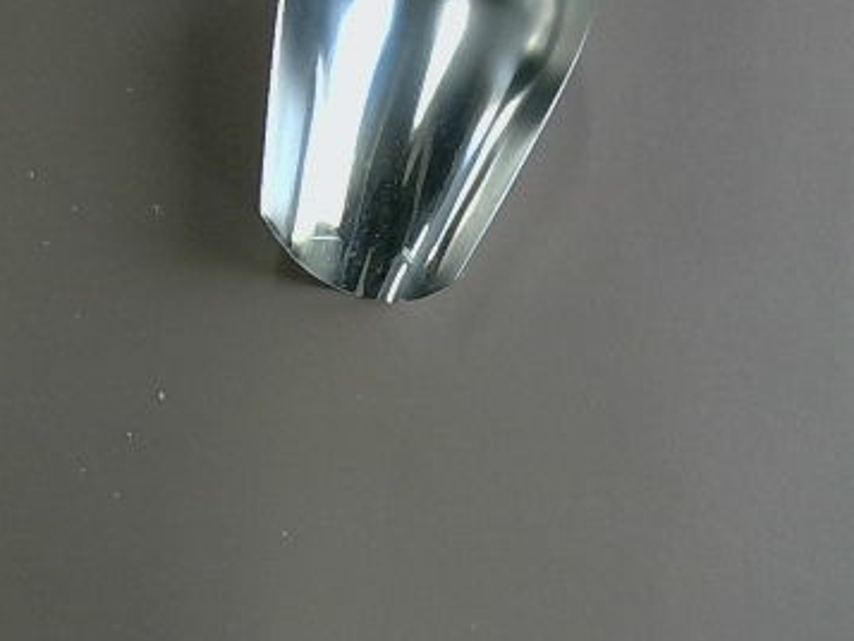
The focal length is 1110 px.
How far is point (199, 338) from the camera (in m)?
0.370
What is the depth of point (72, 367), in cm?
36.7
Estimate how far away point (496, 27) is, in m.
0.362
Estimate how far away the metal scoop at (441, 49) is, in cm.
35.6
